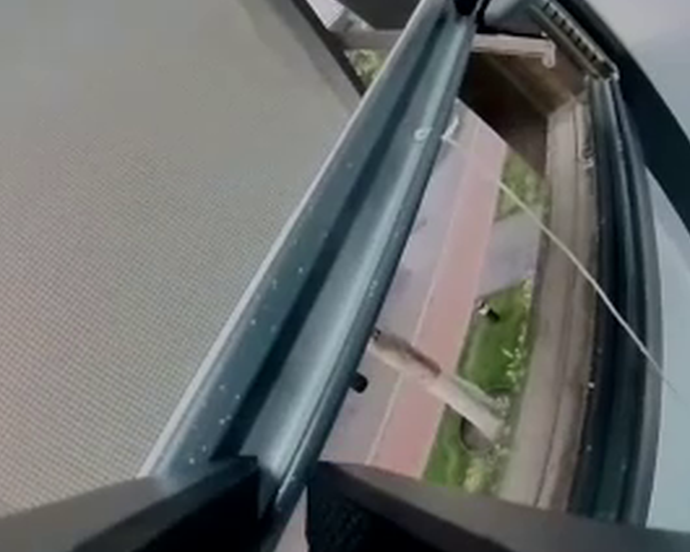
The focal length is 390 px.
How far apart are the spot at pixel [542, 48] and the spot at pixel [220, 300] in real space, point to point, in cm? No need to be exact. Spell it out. fifty-three centimetres
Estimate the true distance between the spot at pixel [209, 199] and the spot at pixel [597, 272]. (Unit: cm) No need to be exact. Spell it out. forty centimetres
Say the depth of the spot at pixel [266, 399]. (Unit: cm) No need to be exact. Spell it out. twelve centimetres
